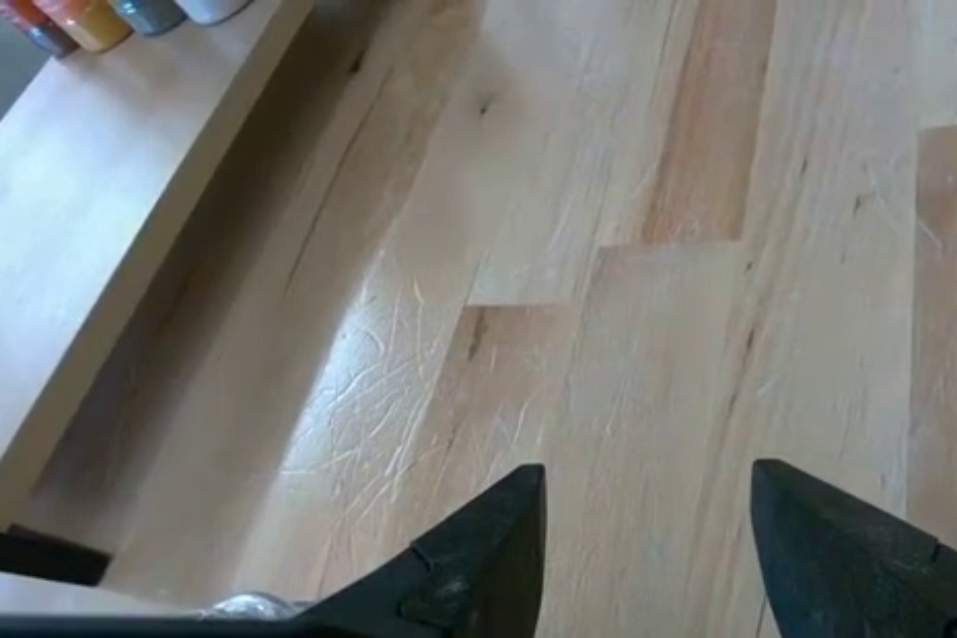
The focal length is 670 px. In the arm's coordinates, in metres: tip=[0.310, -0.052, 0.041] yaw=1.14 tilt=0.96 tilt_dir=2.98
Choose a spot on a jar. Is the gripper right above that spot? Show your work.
Jar: pixel (56, 44)
Spot straight below the gripper: (707, 571)
Error right in the image ≈ -0.302 m
Error up in the image ≈ 0.291 m
Image right, in the arm's axes = (cos(yaw), sin(yaw)) = (cos(1.14), sin(1.14)) = (0.418, 0.909)
Image up, in the arm's axes = (-sin(yaw), cos(yaw)) = (-0.909, 0.418)
Move = error right × image right + error up × image up = -0.302 × (0.418, 0.909) + 0.291 × (-0.909, 0.418) = (-0.391, -0.153) m
Goal = tip + move = (0.310, -0.052) + (-0.391, -0.153) = (-0.081, -0.205) m
Distance to move = √((-0.391)² + (-0.153)²) = 0.420 m
Lined up (within 0.02 m)? 0.420 ≥ 0.02, so no
